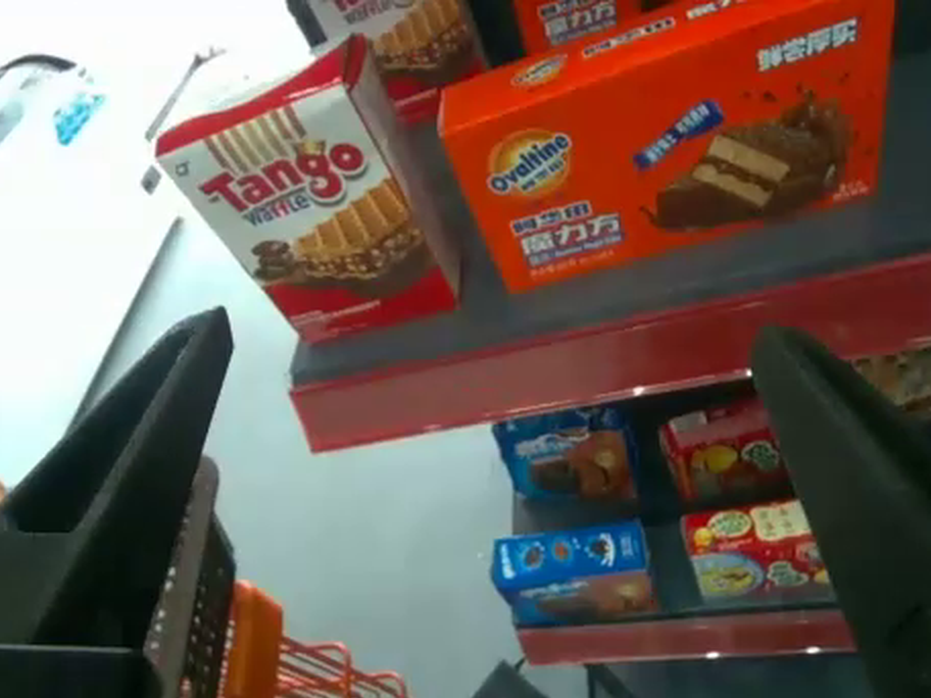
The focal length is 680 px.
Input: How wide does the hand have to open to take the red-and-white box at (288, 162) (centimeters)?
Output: roughly 10.2 cm
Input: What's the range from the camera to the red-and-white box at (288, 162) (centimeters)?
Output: roughly 30.0 cm
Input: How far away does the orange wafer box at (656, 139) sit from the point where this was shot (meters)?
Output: roughly 0.283 m
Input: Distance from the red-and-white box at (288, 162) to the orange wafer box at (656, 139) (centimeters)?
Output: roughly 15.9 cm
